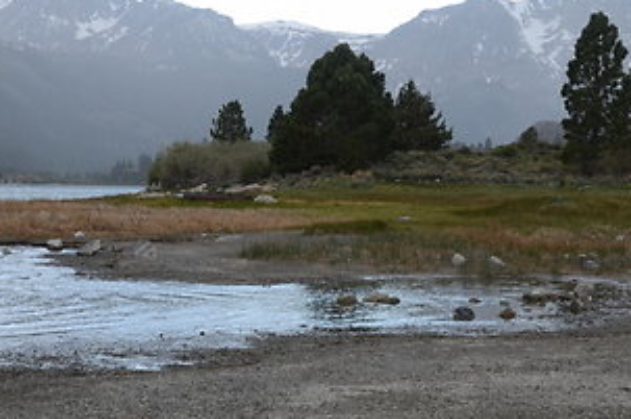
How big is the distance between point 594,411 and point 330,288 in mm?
18473

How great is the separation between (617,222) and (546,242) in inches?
429

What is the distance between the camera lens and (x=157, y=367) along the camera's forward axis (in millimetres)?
17389

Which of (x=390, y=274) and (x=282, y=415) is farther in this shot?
(x=390, y=274)

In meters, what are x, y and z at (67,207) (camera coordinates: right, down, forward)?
(-20.56, -0.11, 73.93)

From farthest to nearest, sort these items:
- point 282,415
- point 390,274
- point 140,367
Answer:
1. point 390,274
2. point 140,367
3. point 282,415

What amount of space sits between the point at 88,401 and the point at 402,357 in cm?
672

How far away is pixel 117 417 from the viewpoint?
41.5 feet

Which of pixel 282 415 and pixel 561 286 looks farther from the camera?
pixel 561 286

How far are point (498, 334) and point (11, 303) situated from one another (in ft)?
47.8

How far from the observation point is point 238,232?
53345 millimetres

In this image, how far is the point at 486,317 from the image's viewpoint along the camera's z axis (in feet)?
79.8

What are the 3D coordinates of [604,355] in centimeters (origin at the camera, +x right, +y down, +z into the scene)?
(581, 293, 1761)

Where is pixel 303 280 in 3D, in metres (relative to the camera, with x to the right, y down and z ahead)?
(-0.47, 2.68, 33.24)

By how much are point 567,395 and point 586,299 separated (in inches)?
556

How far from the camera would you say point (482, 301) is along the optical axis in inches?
1094

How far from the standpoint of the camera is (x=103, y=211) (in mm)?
67568

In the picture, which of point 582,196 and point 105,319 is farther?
point 582,196

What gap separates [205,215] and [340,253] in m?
23.9

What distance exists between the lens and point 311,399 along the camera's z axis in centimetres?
1394

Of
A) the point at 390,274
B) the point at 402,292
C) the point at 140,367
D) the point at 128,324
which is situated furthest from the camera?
the point at 390,274

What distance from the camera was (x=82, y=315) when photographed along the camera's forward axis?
2460 cm

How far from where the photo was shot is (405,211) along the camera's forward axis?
209 ft
